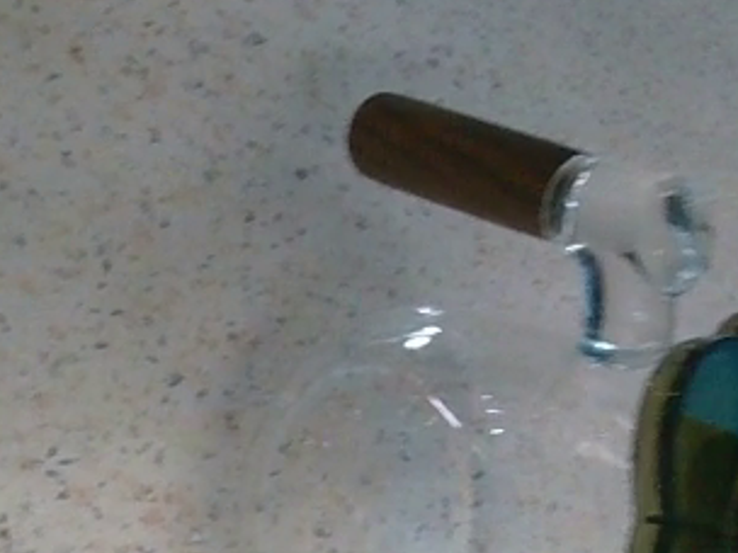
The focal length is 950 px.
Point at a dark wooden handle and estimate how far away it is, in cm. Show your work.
Position in the image: (472, 166)
Edge pixels: (447, 204), (473, 120)
Size in pixels = sqrt((473 - 447)^2 + (204 - 120)^2) = 88 px
Physical size ≈ 1.9 cm
Distance = focal length * physical size / size in pixels = 950 * 1.9 / 88 = 20.5 cm
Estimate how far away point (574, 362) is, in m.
0.34
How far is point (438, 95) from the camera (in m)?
0.30
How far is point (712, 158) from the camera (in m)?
0.43
